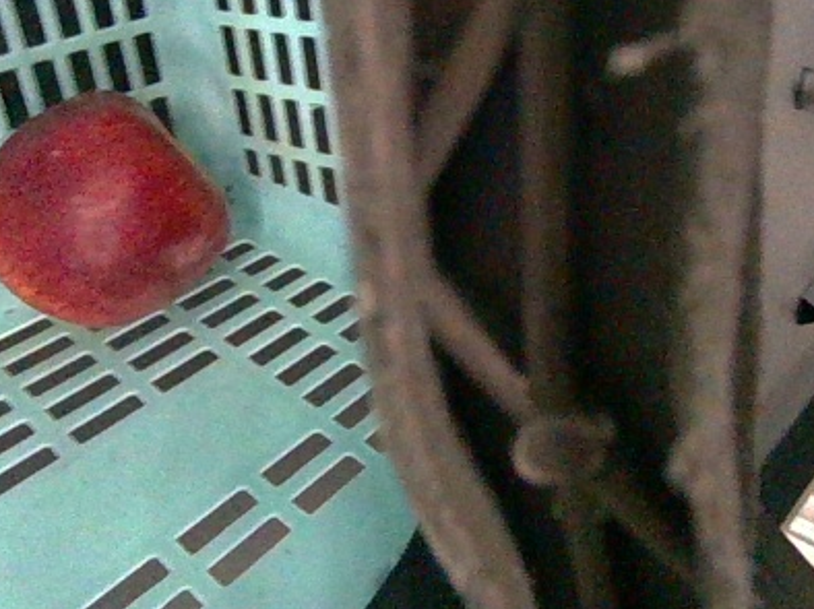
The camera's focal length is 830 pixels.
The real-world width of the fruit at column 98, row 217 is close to three inches.
